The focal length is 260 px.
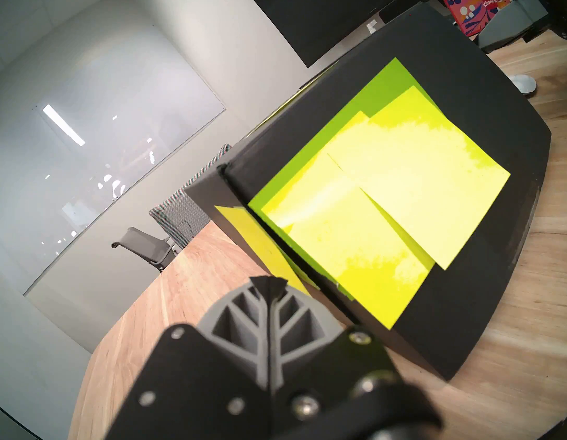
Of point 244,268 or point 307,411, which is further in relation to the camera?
point 244,268

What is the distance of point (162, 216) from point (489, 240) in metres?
1.025

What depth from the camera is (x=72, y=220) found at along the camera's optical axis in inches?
81.30

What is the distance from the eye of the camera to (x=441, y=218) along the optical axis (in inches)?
4.56

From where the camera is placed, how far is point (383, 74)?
139mm

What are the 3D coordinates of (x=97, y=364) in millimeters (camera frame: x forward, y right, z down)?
(541, -462, 365)

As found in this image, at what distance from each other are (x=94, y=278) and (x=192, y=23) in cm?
251.3

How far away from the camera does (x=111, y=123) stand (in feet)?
7.186

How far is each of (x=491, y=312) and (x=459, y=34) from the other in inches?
7.83

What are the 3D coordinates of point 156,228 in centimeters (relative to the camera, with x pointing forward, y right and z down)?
(244.7, -126.9, 8.8)

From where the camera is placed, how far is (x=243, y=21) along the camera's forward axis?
64.66 inches

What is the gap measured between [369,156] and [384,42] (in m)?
0.086

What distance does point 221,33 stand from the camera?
1.857 meters

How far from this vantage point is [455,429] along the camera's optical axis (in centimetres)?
10.1

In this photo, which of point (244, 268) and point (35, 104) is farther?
point (35, 104)

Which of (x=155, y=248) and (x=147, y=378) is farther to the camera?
(x=155, y=248)

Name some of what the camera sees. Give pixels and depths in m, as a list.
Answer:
- notes (370, 203): 0.117 m

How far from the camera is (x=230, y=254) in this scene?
19.50 inches
